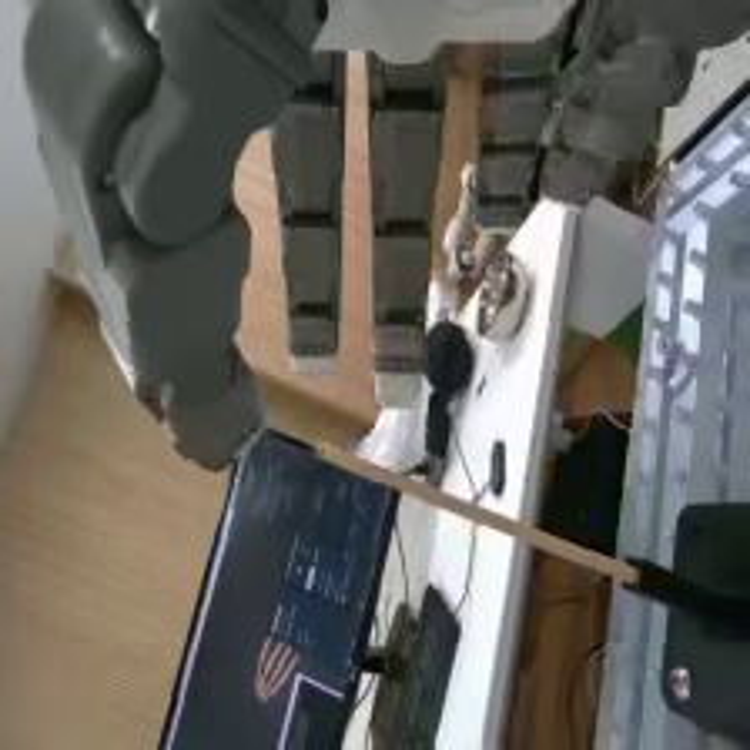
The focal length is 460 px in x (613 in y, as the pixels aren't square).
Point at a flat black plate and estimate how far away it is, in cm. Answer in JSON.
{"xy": [714, 537], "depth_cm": 20.4}
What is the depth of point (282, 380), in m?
2.48
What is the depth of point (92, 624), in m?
2.33
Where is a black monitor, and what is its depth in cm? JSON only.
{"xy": [279, 570], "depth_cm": 87.6}
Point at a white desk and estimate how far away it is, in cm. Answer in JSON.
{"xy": [530, 303], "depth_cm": 70.6}
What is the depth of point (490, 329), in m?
0.73
